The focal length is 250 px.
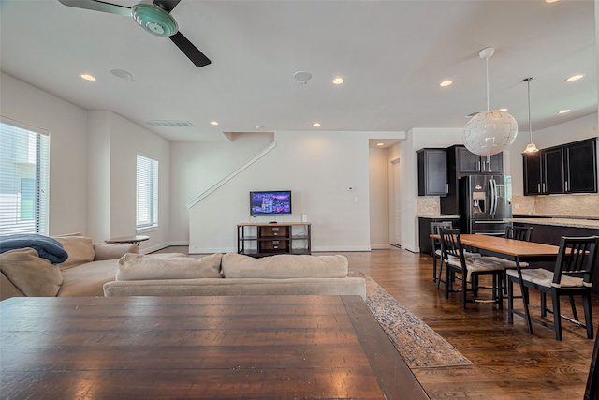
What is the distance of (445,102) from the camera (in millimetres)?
4277

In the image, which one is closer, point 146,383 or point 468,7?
point 146,383

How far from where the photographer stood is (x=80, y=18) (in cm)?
228

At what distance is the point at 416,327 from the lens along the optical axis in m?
2.30

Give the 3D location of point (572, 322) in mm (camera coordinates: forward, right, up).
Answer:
(2234, 2464, -1107)

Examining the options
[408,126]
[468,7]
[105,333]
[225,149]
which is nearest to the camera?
[105,333]

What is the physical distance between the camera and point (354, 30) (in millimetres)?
2424

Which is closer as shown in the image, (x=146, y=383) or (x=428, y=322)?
(x=146, y=383)

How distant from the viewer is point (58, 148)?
3943 mm

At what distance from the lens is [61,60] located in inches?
116

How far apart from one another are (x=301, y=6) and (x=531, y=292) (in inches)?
171

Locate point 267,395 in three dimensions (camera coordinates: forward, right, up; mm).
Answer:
(561, -73, -443)

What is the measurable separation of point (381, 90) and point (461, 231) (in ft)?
11.8

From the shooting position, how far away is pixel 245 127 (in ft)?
18.7

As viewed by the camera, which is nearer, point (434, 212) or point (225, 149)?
point (434, 212)

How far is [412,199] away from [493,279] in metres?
3.13

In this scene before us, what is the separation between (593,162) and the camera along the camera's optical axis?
14.8ft

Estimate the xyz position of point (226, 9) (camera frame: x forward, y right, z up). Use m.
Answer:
(2.18, -0.64, 1.68)

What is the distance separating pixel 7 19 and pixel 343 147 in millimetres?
5297

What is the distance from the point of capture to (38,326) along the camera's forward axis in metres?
0.90

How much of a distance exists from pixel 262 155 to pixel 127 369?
5.53m

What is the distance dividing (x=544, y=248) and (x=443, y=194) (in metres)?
3.24

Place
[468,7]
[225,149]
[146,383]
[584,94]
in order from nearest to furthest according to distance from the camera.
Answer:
1. [146,383]
2. [468,7]
3. [584,94]
4. [225,149]
